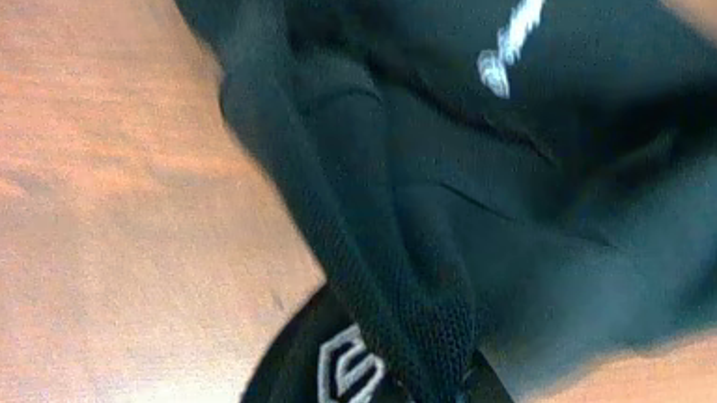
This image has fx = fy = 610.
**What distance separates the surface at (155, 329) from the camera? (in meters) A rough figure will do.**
0.36

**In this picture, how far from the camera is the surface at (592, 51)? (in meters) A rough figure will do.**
0.42

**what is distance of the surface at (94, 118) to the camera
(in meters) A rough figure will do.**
0.38

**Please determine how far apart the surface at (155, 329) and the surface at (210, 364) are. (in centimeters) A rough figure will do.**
4

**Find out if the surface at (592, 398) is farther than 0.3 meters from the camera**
yes

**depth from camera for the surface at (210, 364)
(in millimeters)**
366

